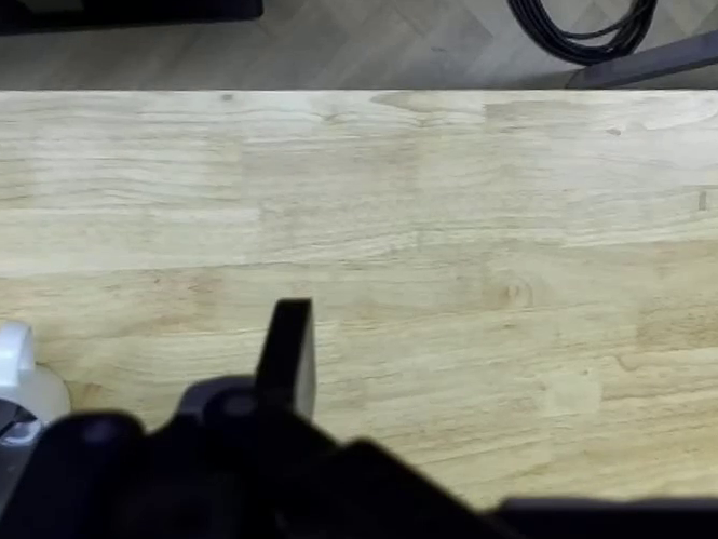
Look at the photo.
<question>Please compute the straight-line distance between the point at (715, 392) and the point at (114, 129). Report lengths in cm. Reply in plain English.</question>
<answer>The straight-line distance between the point at (715, 392) and the point at (114, 129) is 58.7 centimeters.</answer>
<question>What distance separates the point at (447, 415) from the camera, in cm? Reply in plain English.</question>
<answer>The depth of the point at (447, 415) is 69.0 centimeters.</answer>
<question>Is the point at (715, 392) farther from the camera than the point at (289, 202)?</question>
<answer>Yes.</answer>
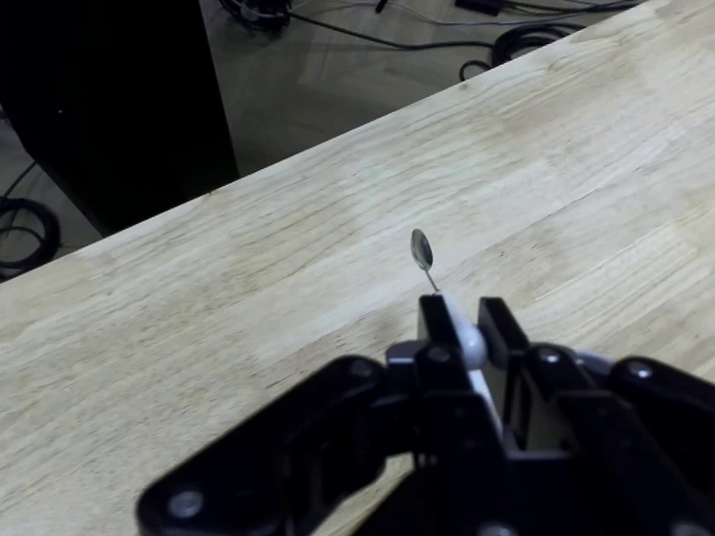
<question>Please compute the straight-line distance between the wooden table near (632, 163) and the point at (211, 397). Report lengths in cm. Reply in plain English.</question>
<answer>The straight-line distance between the wooden table near (632, 163) and the point at (211, 397) is 38.1 centimeters.</answer>
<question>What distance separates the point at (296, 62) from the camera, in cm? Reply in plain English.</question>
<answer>The depth of the point at (296, 62) is 129.7 centimeters.</answer>
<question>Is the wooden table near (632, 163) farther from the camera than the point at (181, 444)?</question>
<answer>Yes.</answer>
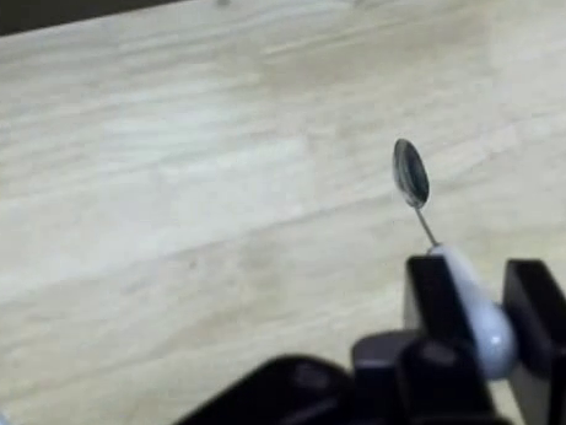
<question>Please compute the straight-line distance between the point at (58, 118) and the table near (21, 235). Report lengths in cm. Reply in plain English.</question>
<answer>The straight-line distance between the point at (58, 118) and the table near (21, 235) is 6.7 centimeters.</answer>
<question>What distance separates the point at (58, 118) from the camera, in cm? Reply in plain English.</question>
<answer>The depth of the point at (58, 118) is 49.6 centimeters.</answer>
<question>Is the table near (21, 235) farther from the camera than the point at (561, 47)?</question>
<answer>No.</answer>
